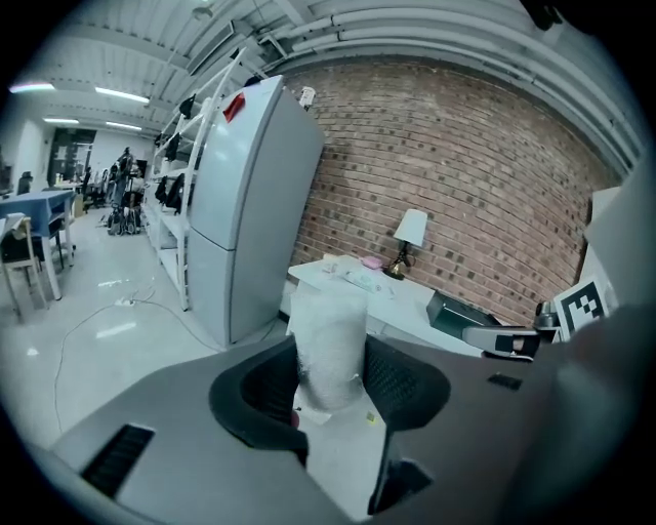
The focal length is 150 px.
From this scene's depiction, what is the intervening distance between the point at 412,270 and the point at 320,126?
1.330m

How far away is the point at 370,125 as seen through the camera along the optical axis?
898 millimetres

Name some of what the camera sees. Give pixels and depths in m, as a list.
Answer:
- small white roll (331, 345): 0.073 m

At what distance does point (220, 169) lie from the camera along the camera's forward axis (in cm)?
62.3

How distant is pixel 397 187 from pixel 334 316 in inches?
41.72

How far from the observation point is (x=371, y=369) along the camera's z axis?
0.249 ft

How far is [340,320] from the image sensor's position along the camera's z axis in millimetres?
75

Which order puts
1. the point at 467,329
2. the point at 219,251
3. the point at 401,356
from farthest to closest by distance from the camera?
1. the point at 219,251
2. the point at 467,329
3. the point at 401,356

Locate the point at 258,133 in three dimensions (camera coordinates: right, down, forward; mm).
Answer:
(-312, -564, 537)

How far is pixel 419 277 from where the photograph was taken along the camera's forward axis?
90.6cm

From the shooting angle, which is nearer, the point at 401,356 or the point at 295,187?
the point at 401,356

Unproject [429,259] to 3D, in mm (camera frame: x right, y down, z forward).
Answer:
(630, -5, 870)

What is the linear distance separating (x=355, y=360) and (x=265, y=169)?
2.772 ft

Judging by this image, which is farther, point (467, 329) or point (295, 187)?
point (295, 187)

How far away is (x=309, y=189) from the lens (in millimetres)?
1063

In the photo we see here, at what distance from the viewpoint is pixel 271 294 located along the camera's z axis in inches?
45.20

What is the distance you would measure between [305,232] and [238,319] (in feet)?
2.606

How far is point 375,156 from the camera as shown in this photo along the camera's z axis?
0.922 metres
